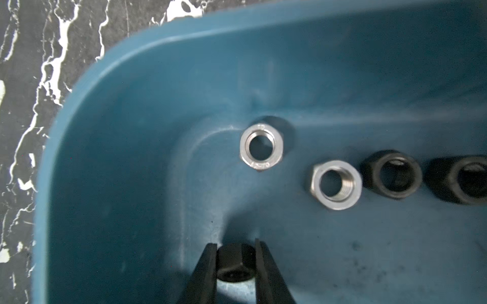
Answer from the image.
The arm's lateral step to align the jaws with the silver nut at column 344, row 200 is 5.5 cm right.
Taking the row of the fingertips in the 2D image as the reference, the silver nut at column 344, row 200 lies above it.
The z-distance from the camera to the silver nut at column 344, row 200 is 8.8 cm.
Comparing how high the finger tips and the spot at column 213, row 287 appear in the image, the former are higher.
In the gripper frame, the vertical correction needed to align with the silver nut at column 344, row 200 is 2.9 cm up.
